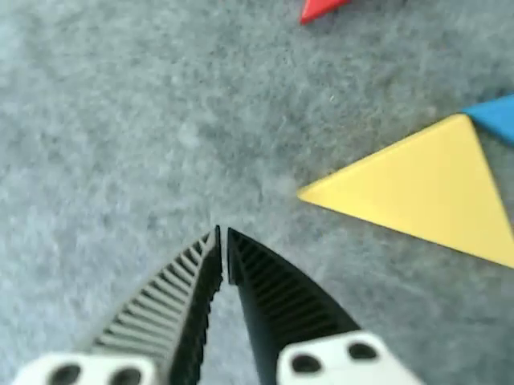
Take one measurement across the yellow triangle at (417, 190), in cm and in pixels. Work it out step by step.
Real size: about 4.2 cm
Endpoints: (405, 231), (440, 121)
Size in the image = sqrt((440 - 405)^2 + (231 - 121)^2) = 115 px
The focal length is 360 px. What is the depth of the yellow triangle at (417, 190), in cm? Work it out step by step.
Distance = focal length * real size / size in the image = 360 * 4.2 / 115 = 13.1 cm
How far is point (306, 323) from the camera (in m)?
0.085
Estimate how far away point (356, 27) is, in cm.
12.3
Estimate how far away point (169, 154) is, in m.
0.138
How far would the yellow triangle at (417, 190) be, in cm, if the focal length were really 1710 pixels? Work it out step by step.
Distance = focal length * real size / size in the image = 1710 * 4.2 / 115 = 62.5 cm
